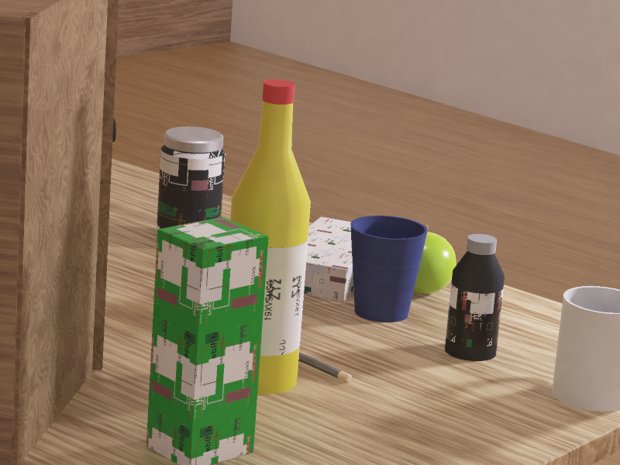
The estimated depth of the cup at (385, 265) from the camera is 6.9 feet.
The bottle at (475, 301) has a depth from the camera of 6.6 feet.
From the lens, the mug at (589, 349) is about 6.3 feet away.
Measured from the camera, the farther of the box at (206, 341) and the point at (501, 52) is the point at (501, 52).
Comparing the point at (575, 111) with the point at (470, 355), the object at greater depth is the point at (575, 111).
